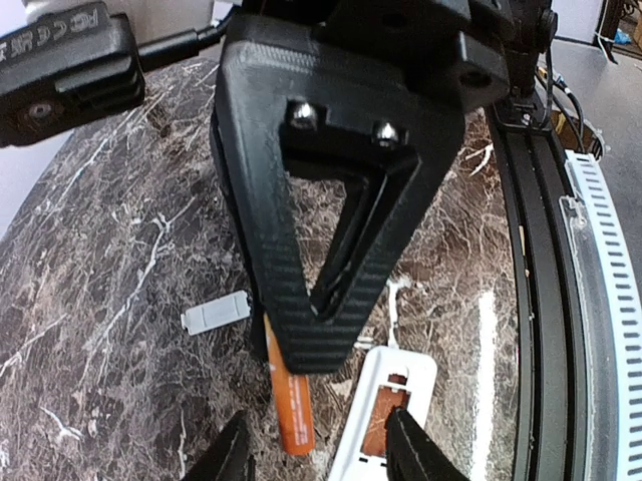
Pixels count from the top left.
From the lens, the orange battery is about 8.7 cm away.
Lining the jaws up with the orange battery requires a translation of 0.8 cm to the left and 1.5 cm up.
